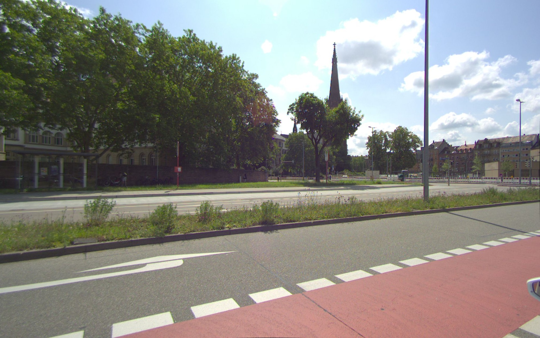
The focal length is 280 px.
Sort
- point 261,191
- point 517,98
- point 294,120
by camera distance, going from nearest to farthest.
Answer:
point 261,191 → point 294,120 → point 517,98

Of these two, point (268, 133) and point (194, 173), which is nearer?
point (194, 173)

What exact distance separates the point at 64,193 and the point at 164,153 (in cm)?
2747

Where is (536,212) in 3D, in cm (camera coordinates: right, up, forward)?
(984, -148, 1030)

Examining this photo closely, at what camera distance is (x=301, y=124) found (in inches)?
1359

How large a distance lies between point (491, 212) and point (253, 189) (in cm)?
1485

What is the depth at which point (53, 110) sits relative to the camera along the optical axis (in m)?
23.8

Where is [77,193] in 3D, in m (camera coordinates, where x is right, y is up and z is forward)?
(-11.33, -1.27, 16.15)

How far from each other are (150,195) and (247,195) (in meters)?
6.06

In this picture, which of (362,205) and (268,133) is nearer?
(362,205)

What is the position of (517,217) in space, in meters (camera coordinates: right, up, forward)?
(8.14, -1.46, 9.18)

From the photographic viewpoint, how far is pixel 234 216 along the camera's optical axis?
7.66 metres

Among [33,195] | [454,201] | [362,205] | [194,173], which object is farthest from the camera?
[194,173]

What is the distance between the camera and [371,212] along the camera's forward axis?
8844mm

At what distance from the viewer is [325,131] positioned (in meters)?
34.0

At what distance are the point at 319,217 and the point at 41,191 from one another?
18.2 metres

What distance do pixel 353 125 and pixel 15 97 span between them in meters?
30.4

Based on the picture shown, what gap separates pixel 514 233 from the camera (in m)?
6.84

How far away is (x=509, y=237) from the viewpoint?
21.1ft

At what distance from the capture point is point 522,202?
13.5m

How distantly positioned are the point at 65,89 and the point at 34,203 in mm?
11304

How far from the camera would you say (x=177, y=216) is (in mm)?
7577

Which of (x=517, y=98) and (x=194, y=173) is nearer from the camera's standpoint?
(x=194, y=173)
